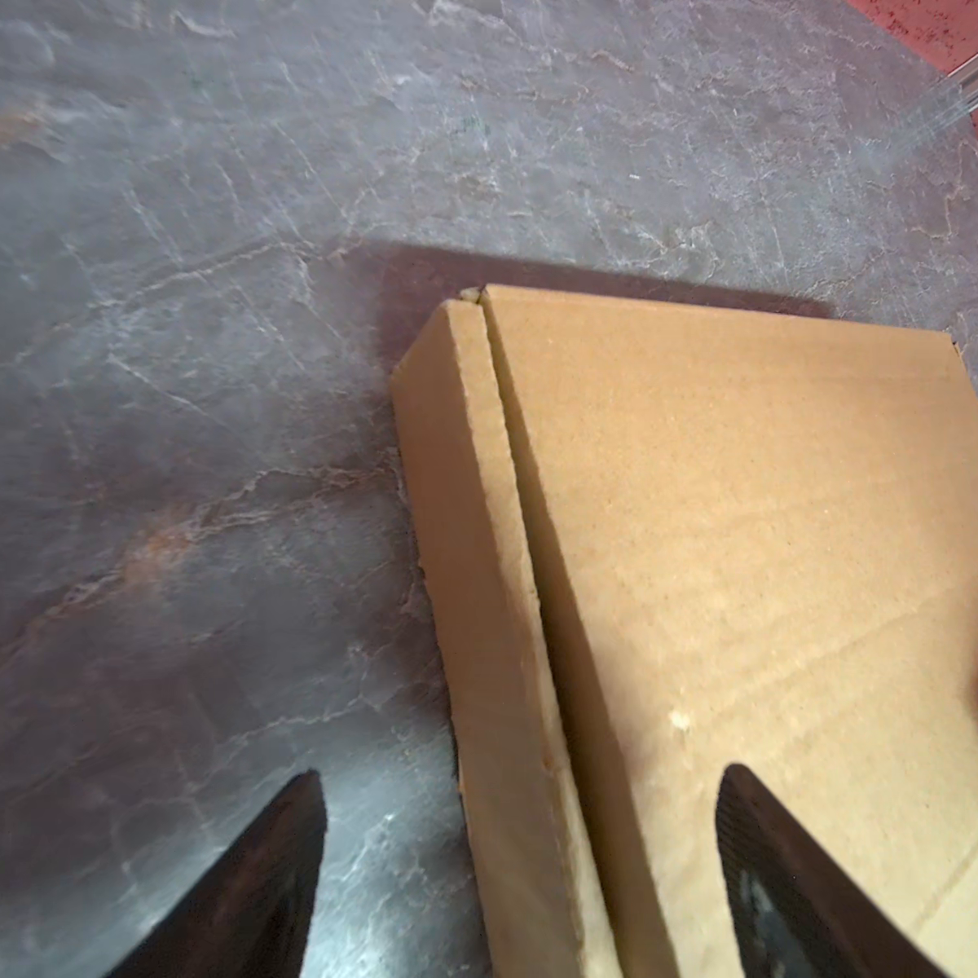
- what's the side-to-side gap from the fingers to the cardboard seen at (806,599)
- Right 8.1 cm.
- fingertips to the cardboard seen at (806,599), forward component along the gripper's pointing direction only?
- 6.1 cm.
